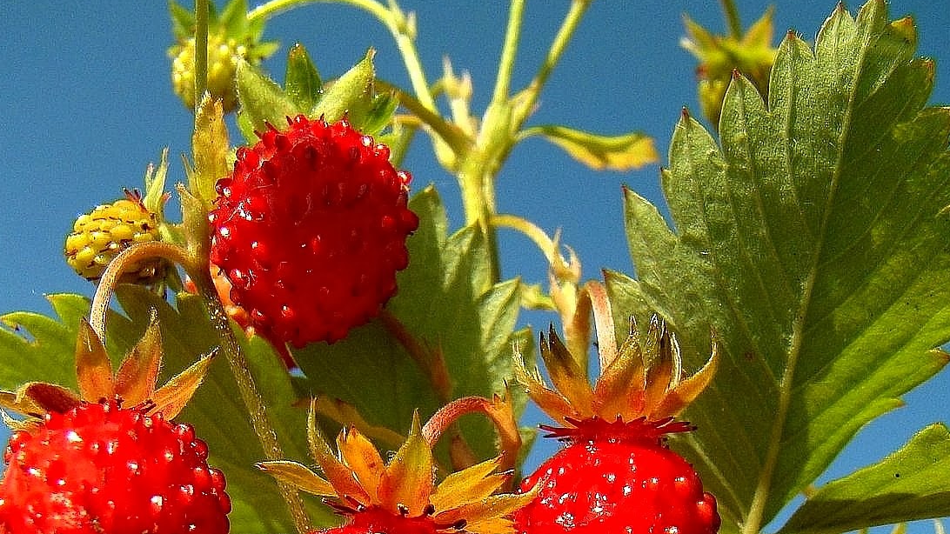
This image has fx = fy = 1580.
Input: I need the length of the calyx of strawberry @ (404, 483).
Output: 1.4 cm.
Input: how far the green serrated leaf @ (809, 259) from the calyx of strawberry @ (404, 483)
A: 14.0 cm
B: 6.7 cm
C: 3.2 cm
Output: C
Input: The green serrated leaf @ (809, 259) — depth?
A: 4.6 cm
B: 2.1 cm
C: 9.9 cm
D: 21.3 cm
Output: C
